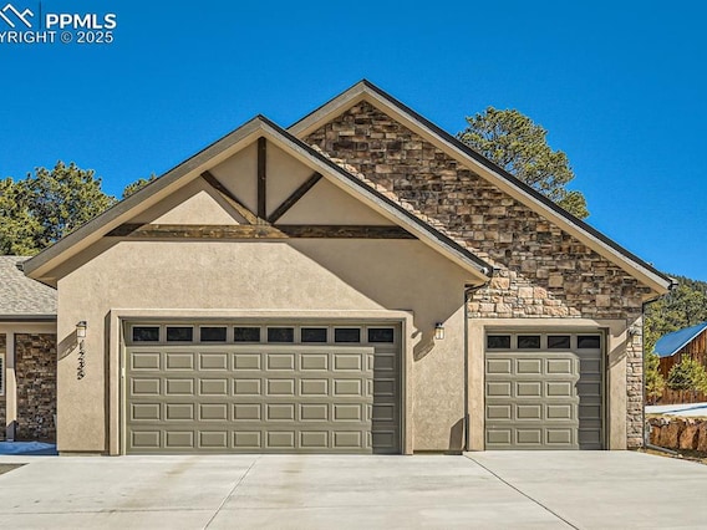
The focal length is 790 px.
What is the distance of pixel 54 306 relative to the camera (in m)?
16.9

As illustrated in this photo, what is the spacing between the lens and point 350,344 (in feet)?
46.1

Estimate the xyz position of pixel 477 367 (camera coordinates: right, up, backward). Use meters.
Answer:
(2.32, -1.92, -14.82)

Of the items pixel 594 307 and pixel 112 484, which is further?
pixel 594 307

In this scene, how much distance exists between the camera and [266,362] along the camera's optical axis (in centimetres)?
1399

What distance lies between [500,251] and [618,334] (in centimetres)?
269

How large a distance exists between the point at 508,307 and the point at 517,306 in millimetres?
167

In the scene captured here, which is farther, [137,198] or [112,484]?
[137,198]

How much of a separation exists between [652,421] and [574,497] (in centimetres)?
962

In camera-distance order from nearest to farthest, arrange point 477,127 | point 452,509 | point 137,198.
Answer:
1. point 452,509
2. point 137,198
3. point 477,127

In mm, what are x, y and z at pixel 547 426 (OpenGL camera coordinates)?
(3632, -3024, -14868)

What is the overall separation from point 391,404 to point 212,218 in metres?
4.53

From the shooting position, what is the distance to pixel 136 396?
1381 cm

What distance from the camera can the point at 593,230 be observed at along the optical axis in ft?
49.2

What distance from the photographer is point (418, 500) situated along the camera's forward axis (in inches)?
378

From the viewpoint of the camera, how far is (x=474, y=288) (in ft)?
47.0

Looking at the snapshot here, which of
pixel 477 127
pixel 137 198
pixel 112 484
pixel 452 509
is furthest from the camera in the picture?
pixel 477 127

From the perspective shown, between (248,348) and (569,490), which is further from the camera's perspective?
(248,348)

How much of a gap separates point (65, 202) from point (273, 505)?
33664 mm

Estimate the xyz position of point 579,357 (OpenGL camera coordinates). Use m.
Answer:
(4.29, -1.76, -15.04)

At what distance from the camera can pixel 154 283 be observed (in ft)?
45.3

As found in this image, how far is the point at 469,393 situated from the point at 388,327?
2126 millimetres

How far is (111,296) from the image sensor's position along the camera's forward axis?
1374 cm
